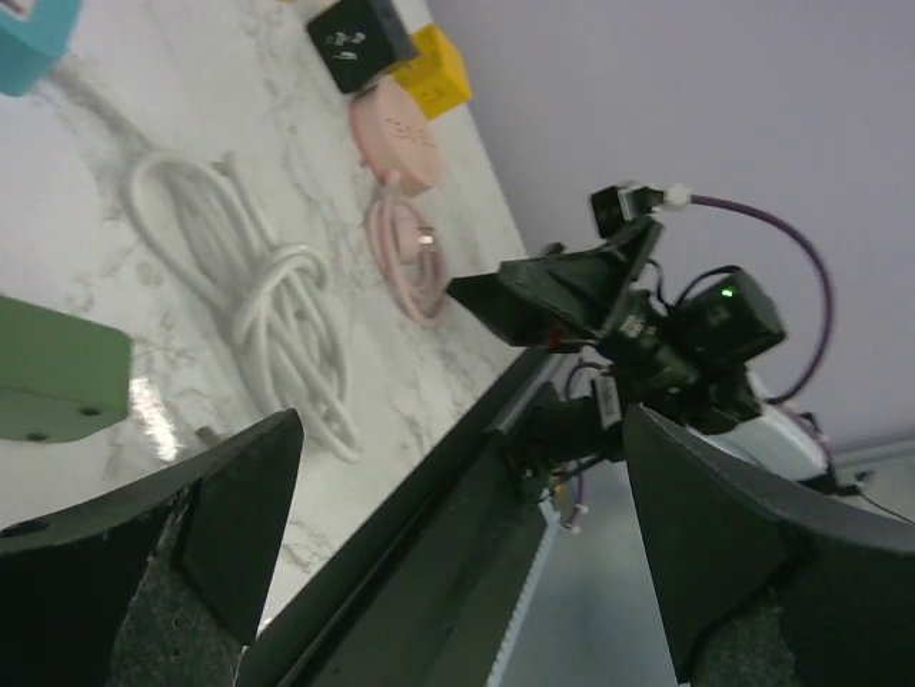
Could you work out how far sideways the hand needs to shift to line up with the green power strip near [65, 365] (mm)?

Maybe 121 millimeters left.

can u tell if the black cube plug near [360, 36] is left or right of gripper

Easy: left.

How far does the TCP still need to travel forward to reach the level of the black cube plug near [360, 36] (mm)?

Approx. 394 millimeters.

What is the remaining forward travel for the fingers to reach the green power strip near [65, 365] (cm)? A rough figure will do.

Around 2 centimeters forward.

